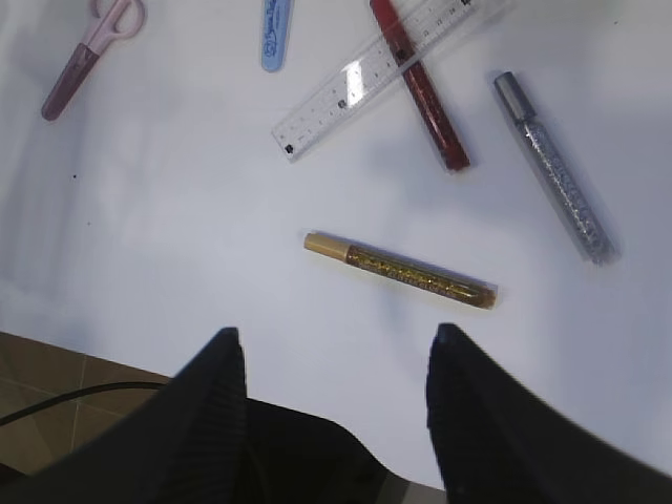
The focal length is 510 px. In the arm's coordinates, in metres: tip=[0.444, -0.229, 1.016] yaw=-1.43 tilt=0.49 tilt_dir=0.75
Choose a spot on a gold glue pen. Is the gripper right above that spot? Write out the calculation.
Gold glue pen: pixel (475, 293)
Spot straight below the gripper: (428, 259)
Error right in the picture ≈ 0.031 m
Error up in the picture ≈ -0.019 m
Picture right, in the arm's axes = (cos(yaw), sin(yaw)) = (cos(-1.43), sin(-1.43)) = (0.140, -0.990)
Picture up, in the arm's axes = (-sin(yaw), cos(yaw)) = (0.990, 0.140)
Move = error right × picture right + error up × picture up = 0.031 × (0.140, -0.990) + (-0.019) × (0.990, 0.140) = (-0.014, -0.033) m
New position = tip + move = (0.444, -0.229) + (-0.014, -0.033) = (0.430, -0.262) m
Length of the move = √((-0.014)² + (-0.033)²) = 0.036 m
Lined up (within 0.02 m)? 0.036 ≥ 0.02, so no
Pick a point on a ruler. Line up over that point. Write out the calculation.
Ruler: pixel (355, 84)
Spot straight below the gripper: (428, 259)
Error right in the picture ≈ -0.049 m
Error up in the picture ≈ 0.118 m
Picture right, in the arm's axes = (cos(yaw), sin(yaw)) = (cos(-1.43), sin(-1.43)) = (0.140, -0.990)
Picture up, in the arm's axes = (-sin(yaw), cos(yaw)) = (0.990, 0.140)
Move = error right × picture right + error up × picture up = -0.049 × (0.140, -0.990) + 0.118 × (0.990, 0.140) = (0.110, 0.065) m
New position = tip + move = (0.444, -0.229) + (0.110, 0.065) = (0.554, -0.164) m
Length of the move = √(0.110² + 0.065²) = 0.128 m
Already lined up (within 0.02 m)? 0.128 ≥ 0.02, so no
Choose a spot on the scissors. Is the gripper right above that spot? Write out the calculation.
Scissors: pixel (103, 32)
Spot straight below the gripper: (428, 259)
Error right in the picture ≈ -0.256 m
Error up in the picture ≈ 0.177 m
Picture right, in the arm's axes = (cos(yaw), sin(yaw)) = (cos(-1.43), sin(-1.43)) = (0.140, -0.990)
Picture up, in the arm's axes = (-sin(yaw), cos(yaw)) = (0.990, 0.140)
Move = error right × picture right + error up × picture up = -0.256 × (0.140, -0.990) + 0.177 × (0.990, 0.140) = (0.139, 0.278) m
New position = tip + move = (0.444, -0.229) + (0.139, 0.278) = (0.583, 0.049) m
Length of the move = √(0.139² + 0.278²) = 0.311 m
Lined up (within 0.02 m)? 0.311 ≥ 0.02, so no
